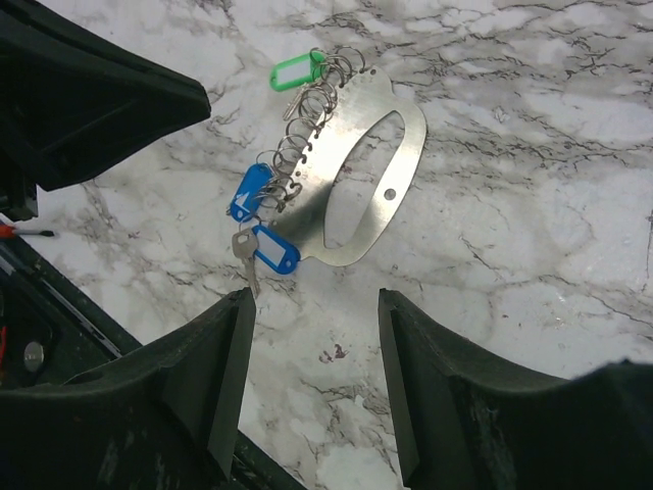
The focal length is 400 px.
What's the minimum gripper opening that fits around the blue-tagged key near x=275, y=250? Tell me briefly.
Around 22 millimeters across.

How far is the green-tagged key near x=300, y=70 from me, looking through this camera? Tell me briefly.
306 millimeters, roughly.

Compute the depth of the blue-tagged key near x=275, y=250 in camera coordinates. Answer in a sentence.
The blue-tagged key near x=275, y=250 sits about 296 millimeters away.

